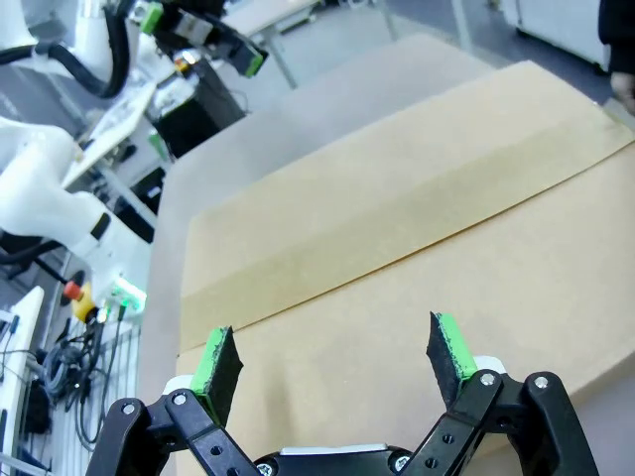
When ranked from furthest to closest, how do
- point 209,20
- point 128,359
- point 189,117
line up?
point 189,117
point 128,359
point 209,20

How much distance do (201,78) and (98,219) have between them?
4.095ft

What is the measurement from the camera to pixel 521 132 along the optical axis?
0.717 ft

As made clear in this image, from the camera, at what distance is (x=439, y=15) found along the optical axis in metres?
2.884

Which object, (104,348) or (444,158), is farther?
(104,348)

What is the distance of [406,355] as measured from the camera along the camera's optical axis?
6.17 inches

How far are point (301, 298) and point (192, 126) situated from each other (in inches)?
60.84

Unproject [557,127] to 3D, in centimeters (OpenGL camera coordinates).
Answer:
(17.3, 8.7, -21.1)

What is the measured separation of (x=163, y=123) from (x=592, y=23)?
2.247m

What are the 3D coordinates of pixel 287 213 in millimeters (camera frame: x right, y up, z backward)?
(-22, 25, -264)

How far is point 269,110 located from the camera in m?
0.671

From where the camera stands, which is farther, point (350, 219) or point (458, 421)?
point (350, 219)

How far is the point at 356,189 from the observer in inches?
9.94

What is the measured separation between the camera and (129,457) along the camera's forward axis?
0.247ft

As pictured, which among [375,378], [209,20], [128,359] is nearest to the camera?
[375,378]

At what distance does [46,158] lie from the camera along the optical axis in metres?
0.460

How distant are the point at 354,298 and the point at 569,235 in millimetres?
121

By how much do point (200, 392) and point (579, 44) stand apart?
240.4cm

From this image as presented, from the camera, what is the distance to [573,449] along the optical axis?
2.42 inches

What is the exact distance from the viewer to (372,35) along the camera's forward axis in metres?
2.851

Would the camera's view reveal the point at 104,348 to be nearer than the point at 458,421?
No

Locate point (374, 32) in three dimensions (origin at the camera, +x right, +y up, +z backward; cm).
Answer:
(52.1, 198.6, -289.1)

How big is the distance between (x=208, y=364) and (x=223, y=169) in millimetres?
510
